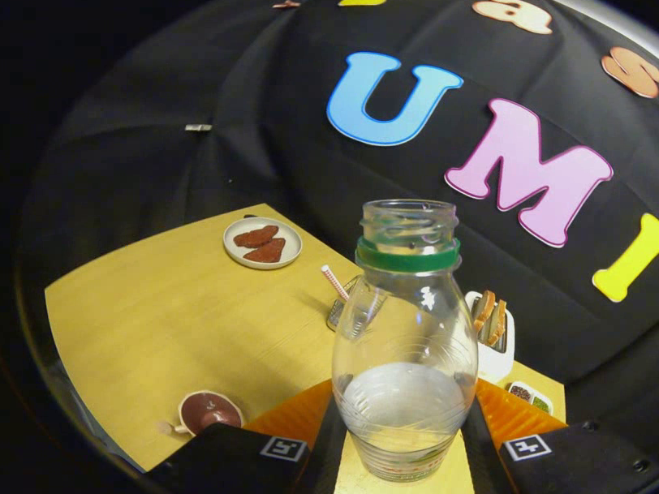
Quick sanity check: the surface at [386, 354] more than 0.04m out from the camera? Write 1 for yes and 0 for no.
1

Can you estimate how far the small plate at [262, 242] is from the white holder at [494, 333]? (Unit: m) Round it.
Roughly 0.57m in a straight line.

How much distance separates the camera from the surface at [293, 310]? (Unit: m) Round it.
Roughly 0.54m.

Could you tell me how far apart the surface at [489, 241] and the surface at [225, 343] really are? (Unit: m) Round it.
I'd say 0.62m.

